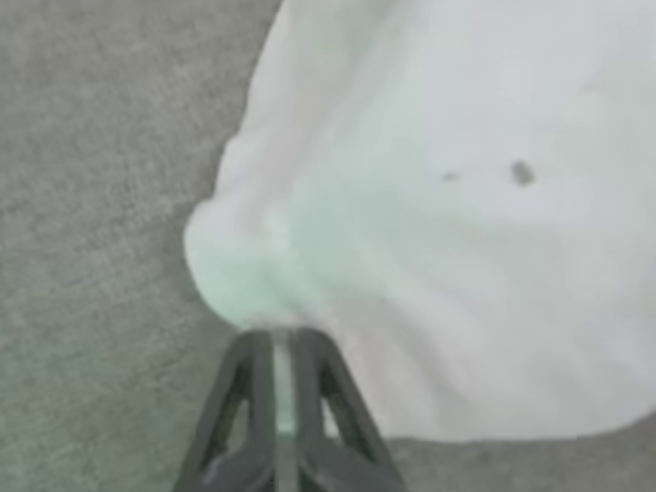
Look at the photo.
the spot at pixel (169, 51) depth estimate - 16 cm.
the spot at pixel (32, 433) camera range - 14 cm.
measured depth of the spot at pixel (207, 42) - 16 cm.
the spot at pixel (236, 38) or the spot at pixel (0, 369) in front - The spot at pixel (0, 369).
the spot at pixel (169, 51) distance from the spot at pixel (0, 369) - 8 cm.
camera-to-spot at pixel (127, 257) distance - 15 cm.
